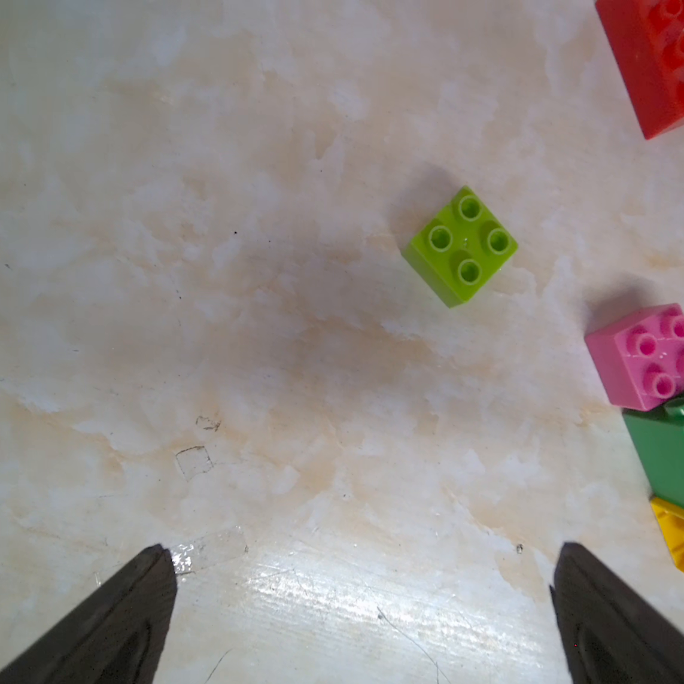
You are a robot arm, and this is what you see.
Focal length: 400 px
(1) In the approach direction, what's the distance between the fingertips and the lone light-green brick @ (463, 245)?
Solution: 91 mm
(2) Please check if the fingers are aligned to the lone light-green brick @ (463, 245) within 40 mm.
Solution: no
